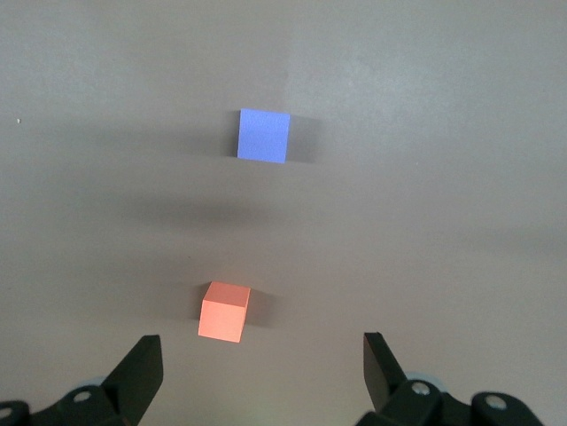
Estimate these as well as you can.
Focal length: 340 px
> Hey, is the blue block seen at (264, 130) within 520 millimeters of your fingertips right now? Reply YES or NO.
YES
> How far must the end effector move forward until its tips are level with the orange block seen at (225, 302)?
roughly 12.5 inches
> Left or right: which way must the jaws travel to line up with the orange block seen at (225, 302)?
left
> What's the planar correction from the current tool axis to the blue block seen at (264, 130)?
left: 0.5 inches and up: 5.1 inches
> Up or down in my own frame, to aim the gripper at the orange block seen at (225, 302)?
down
